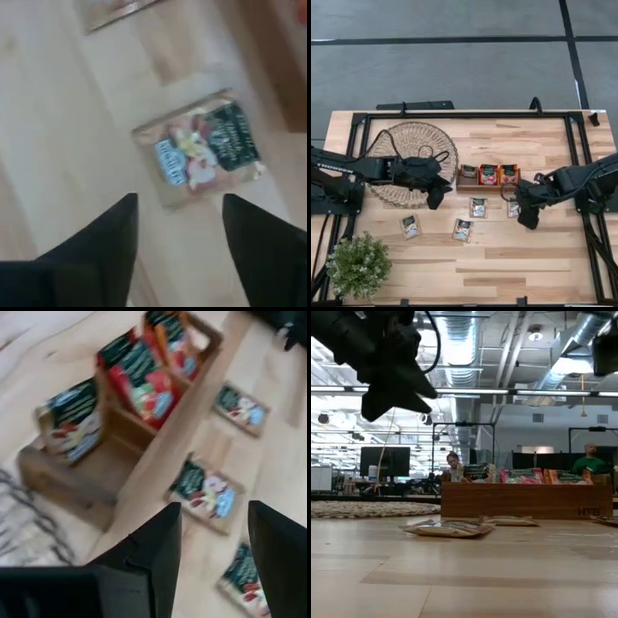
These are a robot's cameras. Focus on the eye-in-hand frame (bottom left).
Query: Please estimate the fingertips' distance from the sachet @ column 204, row 492. Give it in millimetres.
Result: 173
